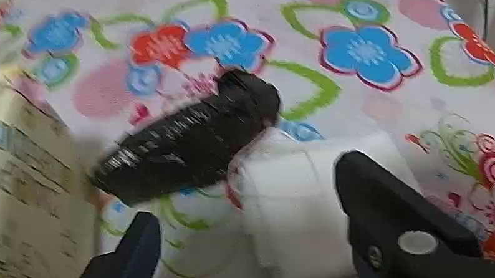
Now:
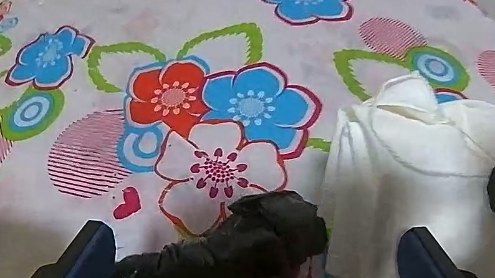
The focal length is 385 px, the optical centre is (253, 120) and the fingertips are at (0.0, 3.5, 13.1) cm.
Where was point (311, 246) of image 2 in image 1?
[268, 104]
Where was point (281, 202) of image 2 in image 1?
[252, 79]
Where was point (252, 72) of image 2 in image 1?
[221, 25]
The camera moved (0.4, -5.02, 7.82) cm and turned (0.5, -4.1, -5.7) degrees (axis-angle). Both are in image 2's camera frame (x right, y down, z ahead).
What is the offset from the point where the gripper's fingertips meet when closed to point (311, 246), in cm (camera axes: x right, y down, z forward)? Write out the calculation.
Same point in image 1: (268, 104)
Lens distortion: small
With the camera's turn undone = (268, 104) rotated by (-0.5, 4.1, 5.7) degrees = (297, 110)
Shift in y = 110 - 246 = -136 px
Pixels from centre = 110 - 120 = -10 px
Depth = (focal length * move down - pixels from centre * move ahead) / shift = (385 * (-5.02) - (-10) * 7.82) / (-136) = (-1932.7 - (-78.2)) / (-136) = -1854.5 / (-136) = 13.6 cm
Right of the camera ~ 2.1 cm
Down from the camera ~ 4.7 cm
From the fingertips = (right, down, depth) - fingertips = (2.1, 4.7, 13.6) - (0.0, 3.5, 13.1) = (2.1, 1.2, 0.5) cm
Between the fingers? maybe
